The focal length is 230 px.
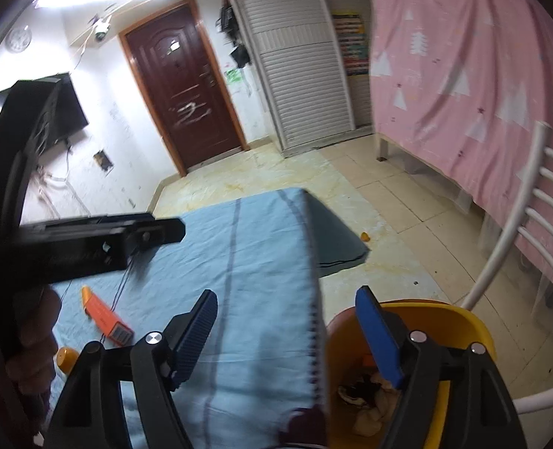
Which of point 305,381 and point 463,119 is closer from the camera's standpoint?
point 305,381

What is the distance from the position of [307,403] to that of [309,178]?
5.688ft

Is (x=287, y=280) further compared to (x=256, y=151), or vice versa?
(x=256, y=151)

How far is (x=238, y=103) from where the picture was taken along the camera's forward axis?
2.27 meters

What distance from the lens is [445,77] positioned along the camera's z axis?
0.75 meters

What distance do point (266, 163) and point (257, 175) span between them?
215 mm

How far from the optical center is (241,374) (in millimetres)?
135

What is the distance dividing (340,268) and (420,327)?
0.19 metres

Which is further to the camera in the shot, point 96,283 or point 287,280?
point 96,283

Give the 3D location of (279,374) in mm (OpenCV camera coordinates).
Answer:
(1, 101, 130)

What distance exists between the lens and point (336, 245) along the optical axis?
37.5 cm

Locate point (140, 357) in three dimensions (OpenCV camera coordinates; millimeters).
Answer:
(-48, 45, 59)

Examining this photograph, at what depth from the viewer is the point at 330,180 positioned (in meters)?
1.67

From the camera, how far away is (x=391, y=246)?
107.7 centimetres

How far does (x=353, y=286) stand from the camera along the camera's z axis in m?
0.98

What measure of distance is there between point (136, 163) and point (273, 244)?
8.180 feet

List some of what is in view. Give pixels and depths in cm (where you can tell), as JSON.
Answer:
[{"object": "yellow bin", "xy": [465, 326], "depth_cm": 19.2}, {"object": "small orange cap", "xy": [66, 359]}, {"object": "white chair", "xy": [536, 218]}]

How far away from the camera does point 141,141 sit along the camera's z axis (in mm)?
2218
